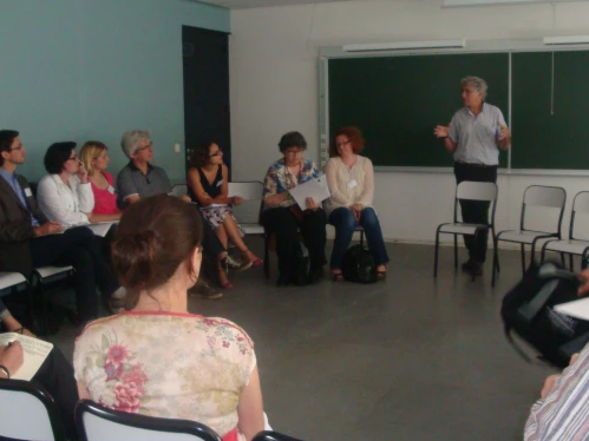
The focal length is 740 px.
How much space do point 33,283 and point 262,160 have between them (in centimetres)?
385

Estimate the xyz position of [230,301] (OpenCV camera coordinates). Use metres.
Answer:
(-0.49, 0.62, 5.68)

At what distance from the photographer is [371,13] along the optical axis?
7851mm

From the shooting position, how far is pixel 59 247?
4.88m

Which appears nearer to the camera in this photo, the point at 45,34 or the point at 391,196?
the point at 45,34

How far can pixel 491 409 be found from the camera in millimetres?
3604

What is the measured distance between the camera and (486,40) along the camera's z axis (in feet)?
24.1

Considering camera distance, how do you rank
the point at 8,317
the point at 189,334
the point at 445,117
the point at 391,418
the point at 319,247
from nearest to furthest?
the point at 189,334 → the point at 391,418 → the point at 8,317 → the point at 319,247 → the point at 445,117

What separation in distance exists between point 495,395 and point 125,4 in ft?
15.9

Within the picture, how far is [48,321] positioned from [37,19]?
2.39 m

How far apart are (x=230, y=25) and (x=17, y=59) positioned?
3.41m

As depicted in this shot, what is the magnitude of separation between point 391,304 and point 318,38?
3708 millimetres

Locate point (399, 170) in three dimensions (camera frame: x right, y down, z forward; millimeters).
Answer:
(1124, -537, 7942)

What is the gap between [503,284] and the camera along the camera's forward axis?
240 inches

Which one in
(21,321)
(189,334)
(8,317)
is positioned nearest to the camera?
(189,334)

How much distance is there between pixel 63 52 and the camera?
19.7 feet

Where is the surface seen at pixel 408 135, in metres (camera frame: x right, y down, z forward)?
(1.21, -0.90, 7.82)

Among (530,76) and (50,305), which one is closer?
(50,305)

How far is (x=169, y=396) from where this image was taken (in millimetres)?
1683

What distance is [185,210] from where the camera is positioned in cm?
188

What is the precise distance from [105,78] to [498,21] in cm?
384

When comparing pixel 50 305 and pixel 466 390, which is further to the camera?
pixel 50 305

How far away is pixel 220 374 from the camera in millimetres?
1679
